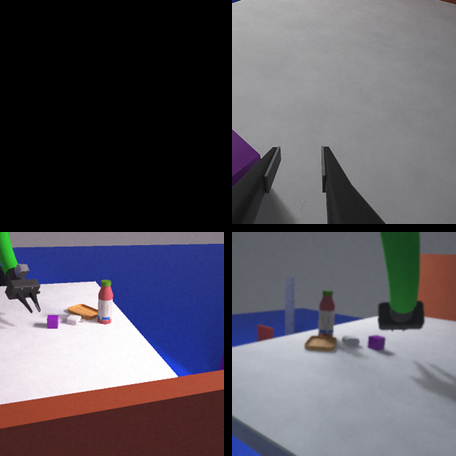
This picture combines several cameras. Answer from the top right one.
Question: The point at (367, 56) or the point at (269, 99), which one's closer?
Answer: the point at (269, 99)

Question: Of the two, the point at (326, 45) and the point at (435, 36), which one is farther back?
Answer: the point at (435, 36)

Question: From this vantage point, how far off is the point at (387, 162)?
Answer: roughly 19.1 cm

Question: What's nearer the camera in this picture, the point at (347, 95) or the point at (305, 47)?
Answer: the point at (347, 95)

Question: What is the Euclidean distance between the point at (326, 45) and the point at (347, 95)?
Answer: roughly 12.6 cm

